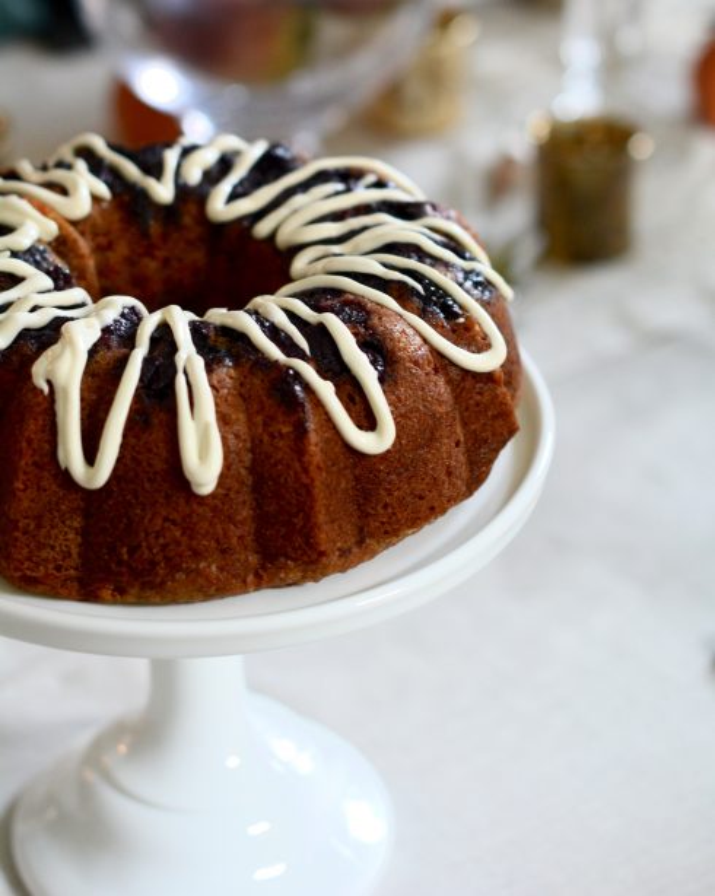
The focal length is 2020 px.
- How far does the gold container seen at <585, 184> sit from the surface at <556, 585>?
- 27.8 cm
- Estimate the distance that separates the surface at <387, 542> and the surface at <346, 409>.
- 5.0 cm
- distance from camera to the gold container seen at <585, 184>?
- 109.9 cm
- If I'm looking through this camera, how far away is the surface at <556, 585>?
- 91.5 cm
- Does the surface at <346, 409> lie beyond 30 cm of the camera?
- yes
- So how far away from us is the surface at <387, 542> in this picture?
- 69.8 cm
